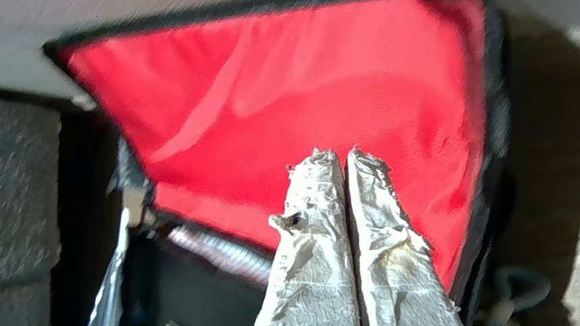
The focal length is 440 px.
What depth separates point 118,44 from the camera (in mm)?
331

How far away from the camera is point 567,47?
0.282 meters

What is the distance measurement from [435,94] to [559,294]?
0.211 m

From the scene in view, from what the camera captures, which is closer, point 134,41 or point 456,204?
point 456,204

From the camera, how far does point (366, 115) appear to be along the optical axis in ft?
0.810

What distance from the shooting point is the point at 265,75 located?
28.4cm

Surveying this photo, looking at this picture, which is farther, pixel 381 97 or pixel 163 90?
pixel 163 90

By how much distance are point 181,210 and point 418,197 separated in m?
0.222

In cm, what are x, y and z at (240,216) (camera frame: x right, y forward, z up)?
(-3.8, 34.2, -4.2)

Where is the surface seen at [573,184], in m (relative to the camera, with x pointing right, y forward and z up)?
(0.213, 0.320, -0.016)

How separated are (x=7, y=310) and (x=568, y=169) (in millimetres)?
720

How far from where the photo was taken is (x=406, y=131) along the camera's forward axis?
23.7 centimetres

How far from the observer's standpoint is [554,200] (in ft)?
1.075

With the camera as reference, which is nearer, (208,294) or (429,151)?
(429,151)

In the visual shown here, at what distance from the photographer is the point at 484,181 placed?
0.214m

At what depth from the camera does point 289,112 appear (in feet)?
0.931

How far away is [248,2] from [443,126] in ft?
0.444

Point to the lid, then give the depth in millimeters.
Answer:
(310, 82), 265 millimeters
